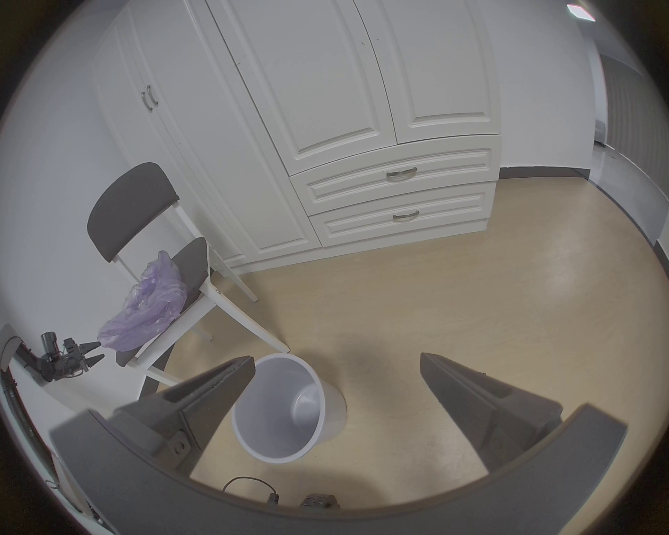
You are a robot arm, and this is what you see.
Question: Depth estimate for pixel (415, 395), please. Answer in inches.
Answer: 16.1in

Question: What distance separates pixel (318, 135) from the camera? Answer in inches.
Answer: 20.0in

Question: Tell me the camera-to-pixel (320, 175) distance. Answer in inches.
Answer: 23.9in

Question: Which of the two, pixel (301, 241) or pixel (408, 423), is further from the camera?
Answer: Pixel (301, 241)

